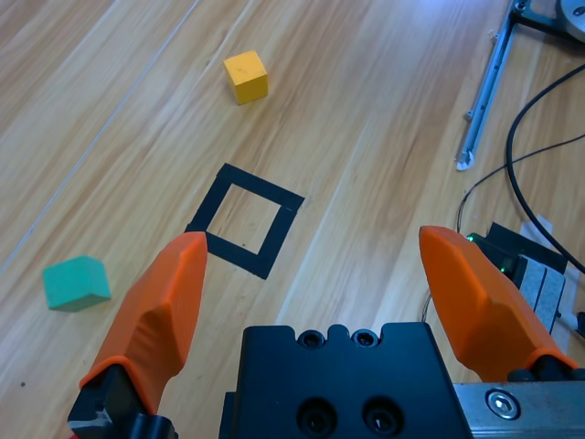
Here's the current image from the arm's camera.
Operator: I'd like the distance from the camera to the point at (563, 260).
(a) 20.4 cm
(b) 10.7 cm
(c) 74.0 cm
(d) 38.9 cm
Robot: (d) 38.9 cm
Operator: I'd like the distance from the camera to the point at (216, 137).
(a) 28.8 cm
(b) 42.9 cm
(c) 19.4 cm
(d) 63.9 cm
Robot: (b) 42.9 cm
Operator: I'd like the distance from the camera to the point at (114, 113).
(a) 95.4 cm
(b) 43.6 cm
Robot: (b) 43.6 cm
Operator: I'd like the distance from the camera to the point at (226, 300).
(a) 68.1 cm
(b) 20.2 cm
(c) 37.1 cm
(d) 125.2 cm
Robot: (c) 37.1 cm
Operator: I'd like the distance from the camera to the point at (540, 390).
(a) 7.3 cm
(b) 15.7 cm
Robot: (a) 7.3 cm
